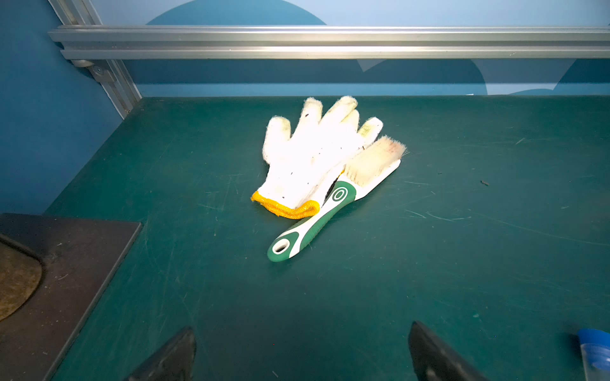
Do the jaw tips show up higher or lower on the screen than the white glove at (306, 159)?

Lower

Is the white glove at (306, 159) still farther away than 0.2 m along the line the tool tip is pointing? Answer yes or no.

No

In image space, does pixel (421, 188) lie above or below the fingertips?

Above

